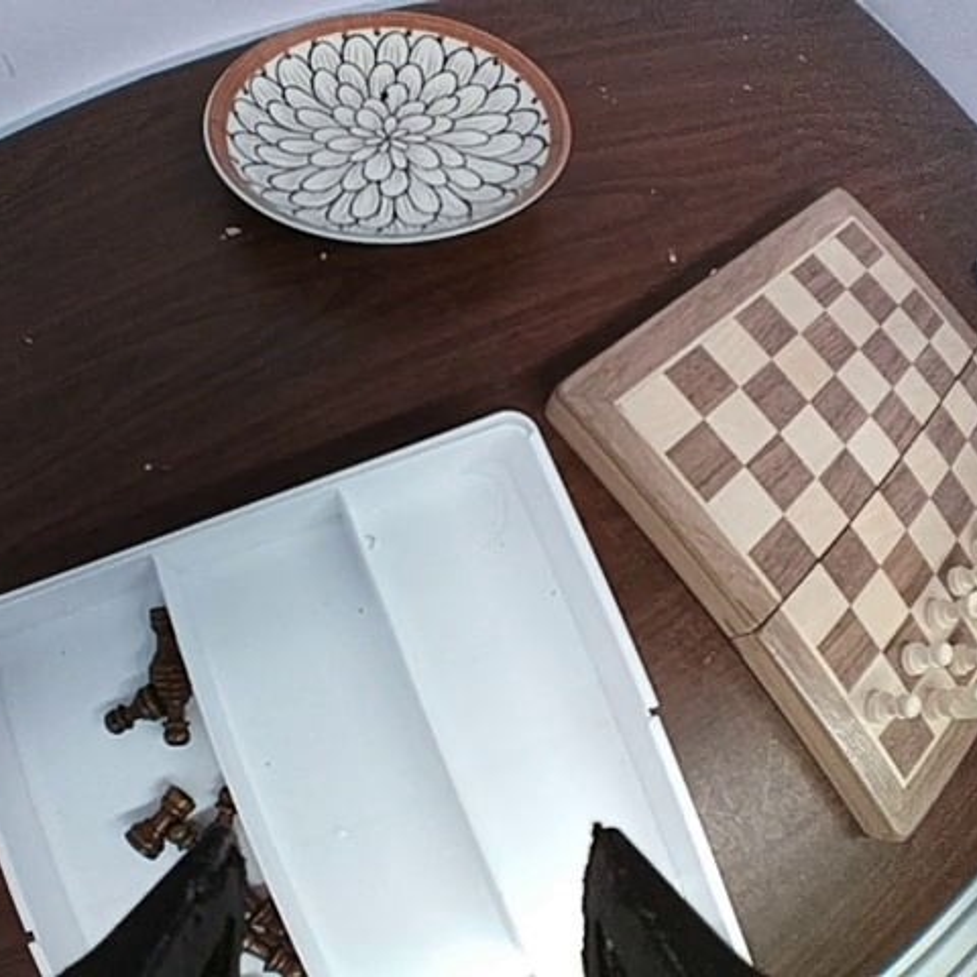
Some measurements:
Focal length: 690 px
From the camera, how far is the round patterned plate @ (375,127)? In cm, please. Answer in JSON.
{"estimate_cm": 36.9}
Robot, is the white tray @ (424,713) under 25cm from your finger tips? Answer in JSON.
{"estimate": true}
What's the distance between the gripper's fingertips and the board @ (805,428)? In cm, please. Answer in JSON.
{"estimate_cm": 30.7}
In the wrist image, what vertical offset does the round patterned plate have from the end effector's pointing axis? In cm, please. Answer in JSON. Positive means down.
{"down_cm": -14.3}
How far laterally do the gripper fingers have to travel to be aligned with the round patterned plate? In cm, please. Answer in JSON. Use signs: + is left.
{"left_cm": 2.5}
